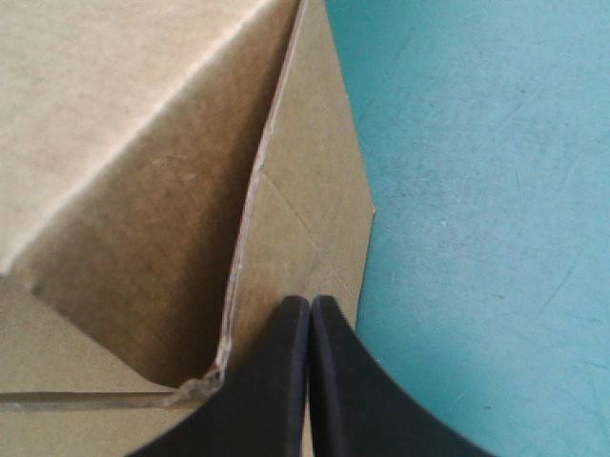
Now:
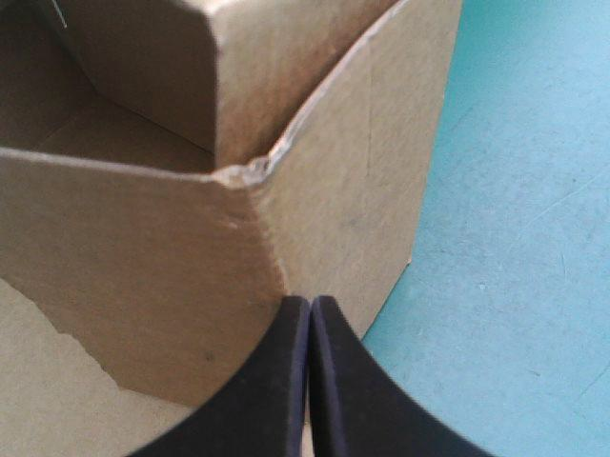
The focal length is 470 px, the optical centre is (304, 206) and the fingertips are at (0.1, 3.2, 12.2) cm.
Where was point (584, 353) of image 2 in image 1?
[543, 269]
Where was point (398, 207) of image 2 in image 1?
[346, 202]
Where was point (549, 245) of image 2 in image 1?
[503, 167]
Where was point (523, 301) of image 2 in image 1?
[484, 229]
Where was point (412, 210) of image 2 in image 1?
[359, 188]
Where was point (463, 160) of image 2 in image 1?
[412, 92]
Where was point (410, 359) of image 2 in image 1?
[387, 304]
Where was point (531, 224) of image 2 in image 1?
[484, 148]
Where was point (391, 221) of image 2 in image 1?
[344, 217]
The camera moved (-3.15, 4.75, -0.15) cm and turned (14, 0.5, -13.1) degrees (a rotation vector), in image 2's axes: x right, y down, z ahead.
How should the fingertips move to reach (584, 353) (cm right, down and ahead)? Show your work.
Same point in image 1: (543, 269)
Lens distortion: small
Corrected for the turn = (543, 269) rotated by (-14, -0.5, 13.1) degrees = (521, 449)
Shift in y = 449 - 353 = 96 px
Pixels from centre = 449 - 206 = 243 px
Depth = (focal length * move down - pixels from centre * move ahead) / shift = (470 * 4.75 - 243 * (-0.15)) / 96 = (2232.5 - (-36.45)) / 96 = 2268.95 / 96 = 23.6 cm
Right of the camera ≈ 13.9 cm
Down from the camera ≈ 7.3 cm
Offset = (right, down, depth) - fingertips = (13.9, 7.3, 23.6) - (0.1, 3.2, 12.2) = (13.8, 4.1, 11.4) cm
Between the fingers? no
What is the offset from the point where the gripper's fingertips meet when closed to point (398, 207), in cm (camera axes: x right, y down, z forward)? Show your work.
Same point in image 1: (346, 202)
Lens distortion: small
Corrected for the turn = (346, 202) rotated by (-14, -0.5, 13.1) degrees = (330, 327)
Shift in y = 327 - 207 = 120 px
Pixels from centre = 327 - 206 = 121 px
Depth = (focal length * move down - pixels from centre * move ahead) / shift = (470 * 4.75 - 121 * (-0.15)) / 120 = (2232.5 - (-18.15)) / 120 = 2250.65 / 120 = 18.8 cm
Right of the camera = (x - centre x) * depth / focal length = (398 - 304) * 18.8 / 470 = 3.8 cm
Down from the camera = (y - centre y) * depth / focal length = (207 - 206) * 18.8 / 470 = 0.0 cm
Offset = (right, down, depth) - fingertips = (3.8, 0.0, 18.8) - (0.1, 3.2, 12.2) = (3.7, -3.2, 6.6) cm
Between the fingers? no
